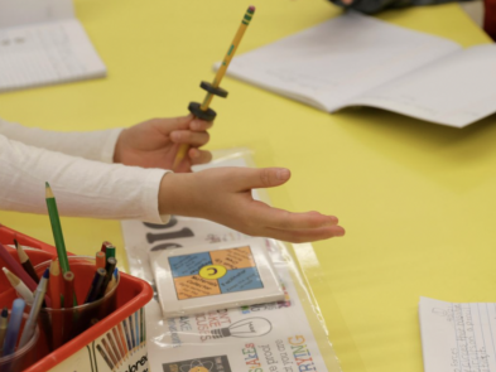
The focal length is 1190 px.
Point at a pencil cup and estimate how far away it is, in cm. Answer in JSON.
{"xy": [81, 310], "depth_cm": 91.3}
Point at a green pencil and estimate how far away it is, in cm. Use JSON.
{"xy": [57, 228], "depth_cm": 91.0}
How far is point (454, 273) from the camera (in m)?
1.111
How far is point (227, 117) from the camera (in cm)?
136.5
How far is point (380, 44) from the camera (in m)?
1.535
